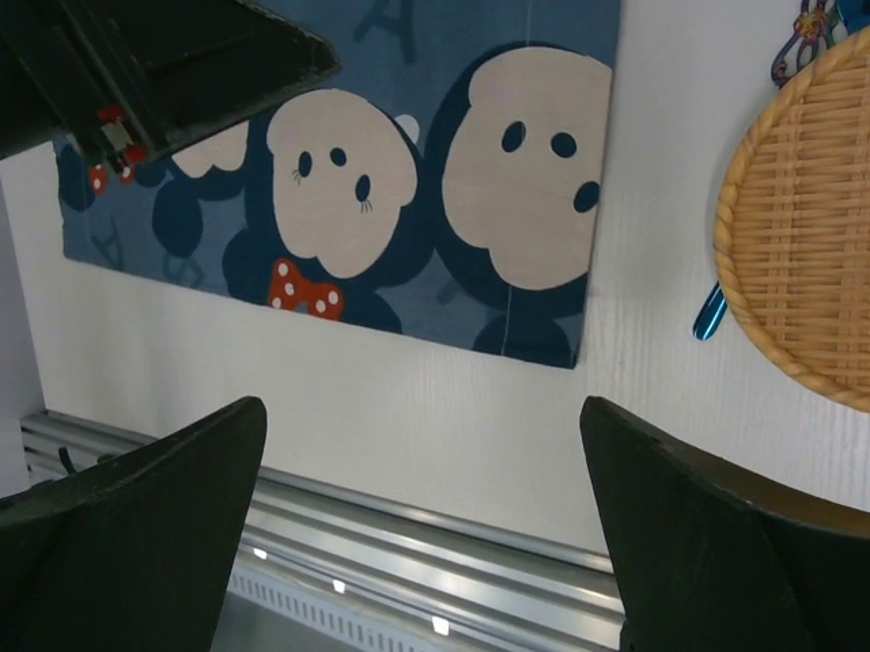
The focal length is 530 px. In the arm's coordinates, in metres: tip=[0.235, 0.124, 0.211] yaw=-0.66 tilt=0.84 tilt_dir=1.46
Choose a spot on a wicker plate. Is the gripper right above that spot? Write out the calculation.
Wicker plate: pixel (793, 211)
Spot straight below the gripper: (594, 313)
Error right in the image ≈ 0.095 m
Error up in the image ≈ 0.059 m
Image right, in the arm's axes = (cos(yaw), sin(yaw)) = (cos(-0.66), sin(-0.66)) = (0.790, -0.613)
Image up, in the arm's axes = (-sin(yaw), cos(yaw)) = (0.613, 0.790)
Move = error right × image right + error up × image up = 0.095 × (0.790, -0.613) + 0.059 × (0.613, 0.790) = (0.111, -0.012) m
Target = tip + move = (0.235, 0.124) + (0.111, -0.012) = (0.346, 0.112) m
Length of the move = √(0.111² + (-0.012)²) = 0.112 m
Lined up (within 0.02 m)? 0.112 ≥ 0.02, so no
